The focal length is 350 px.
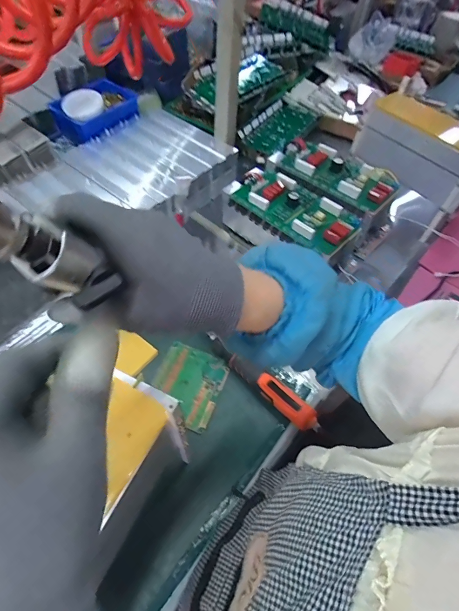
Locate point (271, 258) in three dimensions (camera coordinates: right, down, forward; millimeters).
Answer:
(36, -41, 299)

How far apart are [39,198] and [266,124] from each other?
2.235 feet

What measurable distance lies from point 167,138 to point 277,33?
638mm

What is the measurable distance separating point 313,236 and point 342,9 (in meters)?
1.223

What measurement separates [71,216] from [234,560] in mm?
395

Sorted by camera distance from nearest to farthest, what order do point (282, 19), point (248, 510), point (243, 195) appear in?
point (248, 510), point (243, 195), point (282, 19)

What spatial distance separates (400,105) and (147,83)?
0.703 meters

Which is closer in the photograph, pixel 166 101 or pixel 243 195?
pixel 243 195

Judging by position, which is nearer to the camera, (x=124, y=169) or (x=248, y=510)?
(x=248, y=510)

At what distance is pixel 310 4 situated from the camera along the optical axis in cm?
135.9

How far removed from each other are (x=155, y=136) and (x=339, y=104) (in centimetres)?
64.0

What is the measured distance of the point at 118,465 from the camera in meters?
0.364

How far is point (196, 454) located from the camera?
601mm

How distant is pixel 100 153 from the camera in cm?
85.9

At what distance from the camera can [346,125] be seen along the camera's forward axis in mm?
1086

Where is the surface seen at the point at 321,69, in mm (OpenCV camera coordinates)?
(333, -850, 1247)

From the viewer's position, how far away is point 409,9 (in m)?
1.627

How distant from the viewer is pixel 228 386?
631mm

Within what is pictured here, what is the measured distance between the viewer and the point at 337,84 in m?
1.221

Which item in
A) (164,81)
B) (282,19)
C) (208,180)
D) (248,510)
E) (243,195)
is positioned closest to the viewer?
(248,510)

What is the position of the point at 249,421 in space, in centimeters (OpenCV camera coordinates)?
(3.6, 21.4, 63.5)

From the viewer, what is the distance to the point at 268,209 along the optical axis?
0.731m

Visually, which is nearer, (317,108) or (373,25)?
(317,108)
